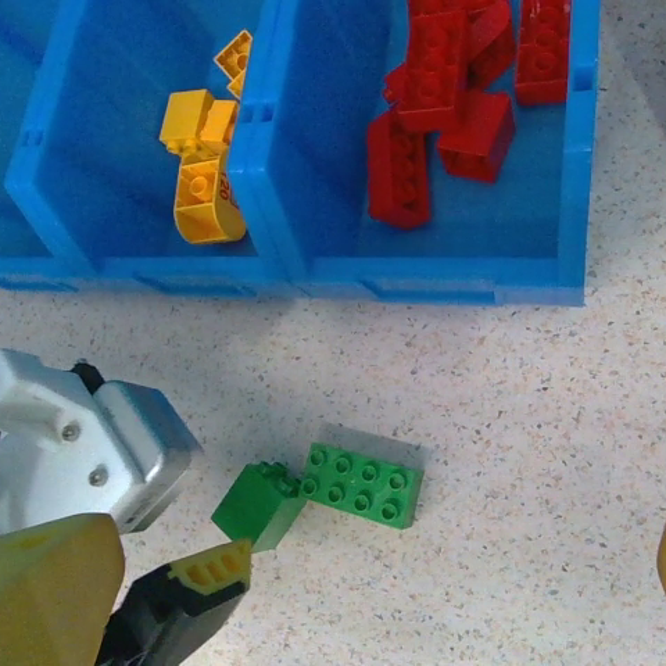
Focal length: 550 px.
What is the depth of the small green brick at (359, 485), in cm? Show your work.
Actual size ≈ 6.4 cm
Edge pixels: (305, 471), (416, 501)
Apparent size = √((416 - 305)² + (501 - 471)²) = 115 px
Distance from the camera = focal length · actual size / apparent size = 550 · 6.4 / 115 = 30.6 cm
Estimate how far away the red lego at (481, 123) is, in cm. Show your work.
Actual size ≈ 5.0 cm
Edge pixels: (461, 177), (494, 93)
Apparent size = √((494 - 461)² + (177 - 93)²) = 90 px
Distance from the camera = focal length · actual size / apparent size = 550 · 5.0 / 90 = 30.6 cm
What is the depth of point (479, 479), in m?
0.294
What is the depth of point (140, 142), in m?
0.374
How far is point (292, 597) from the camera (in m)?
0.312
